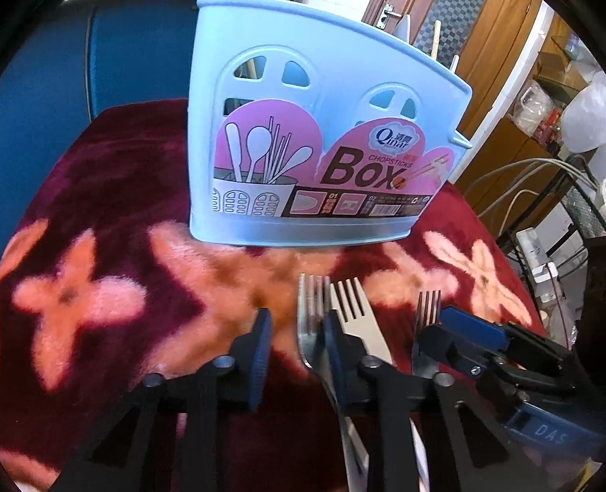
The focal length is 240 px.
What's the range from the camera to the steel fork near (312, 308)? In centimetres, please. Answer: Its depth is about 13.0 cm.
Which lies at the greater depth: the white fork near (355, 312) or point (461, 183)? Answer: Point (461, 183), it's more distant.
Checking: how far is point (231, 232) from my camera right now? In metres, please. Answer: Maybe 0.146 m.
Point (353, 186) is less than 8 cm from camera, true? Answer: No.
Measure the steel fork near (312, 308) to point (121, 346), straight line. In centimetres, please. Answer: Just about 10.6 cm.
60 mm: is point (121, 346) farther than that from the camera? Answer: Yes.
